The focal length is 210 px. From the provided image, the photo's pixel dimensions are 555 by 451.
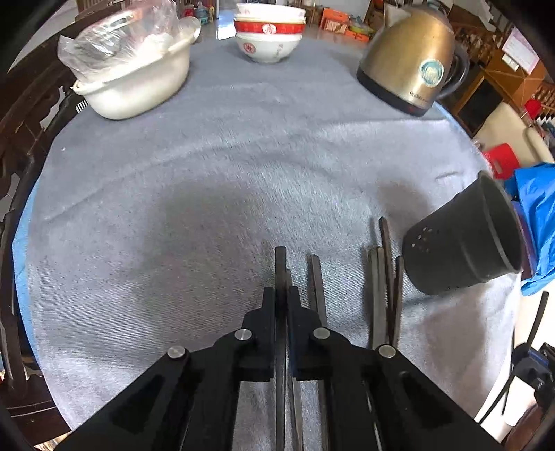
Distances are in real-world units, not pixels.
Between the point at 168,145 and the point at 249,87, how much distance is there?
14.0cm

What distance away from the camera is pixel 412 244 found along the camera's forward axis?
15.3cm

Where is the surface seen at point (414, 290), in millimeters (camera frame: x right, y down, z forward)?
(125, 48, 161)

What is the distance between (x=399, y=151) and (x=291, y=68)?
0.713 feet

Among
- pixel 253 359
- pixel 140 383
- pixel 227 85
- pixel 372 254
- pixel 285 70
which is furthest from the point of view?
pixel 285 70

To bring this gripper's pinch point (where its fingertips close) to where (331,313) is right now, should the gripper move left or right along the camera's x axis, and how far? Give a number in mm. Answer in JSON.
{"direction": "right", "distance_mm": 41}

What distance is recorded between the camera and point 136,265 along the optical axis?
0.469 ft

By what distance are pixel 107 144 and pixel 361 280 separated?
0.315 m

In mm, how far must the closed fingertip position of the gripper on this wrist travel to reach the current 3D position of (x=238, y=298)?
32

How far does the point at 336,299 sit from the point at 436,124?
15.46 inches

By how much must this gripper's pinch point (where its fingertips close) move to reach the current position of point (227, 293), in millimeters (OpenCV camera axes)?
(-36, 4, 16)

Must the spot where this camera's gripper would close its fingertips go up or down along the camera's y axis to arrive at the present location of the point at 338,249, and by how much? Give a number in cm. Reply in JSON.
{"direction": "up", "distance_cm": 2.6}

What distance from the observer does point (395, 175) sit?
0.206m

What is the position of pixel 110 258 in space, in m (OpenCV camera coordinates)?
(-0.143, 0.017, 0.141)

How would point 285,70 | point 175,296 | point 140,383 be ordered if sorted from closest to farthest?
point 140,383 → point 175,296 → point 285,70

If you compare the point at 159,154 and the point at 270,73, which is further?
the point at 270,73

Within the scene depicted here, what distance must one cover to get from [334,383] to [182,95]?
323 mm

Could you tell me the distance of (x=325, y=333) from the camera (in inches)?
3.26

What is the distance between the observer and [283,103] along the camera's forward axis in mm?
225

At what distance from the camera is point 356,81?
11.11 inches

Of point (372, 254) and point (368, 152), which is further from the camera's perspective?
point (368, 152)

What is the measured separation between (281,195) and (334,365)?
0.461ft

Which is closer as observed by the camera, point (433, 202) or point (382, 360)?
point (382, 360)

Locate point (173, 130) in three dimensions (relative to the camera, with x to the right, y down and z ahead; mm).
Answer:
(-114, -118, 193)

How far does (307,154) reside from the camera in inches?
7.79

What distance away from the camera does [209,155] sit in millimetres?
185

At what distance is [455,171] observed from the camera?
236 mm
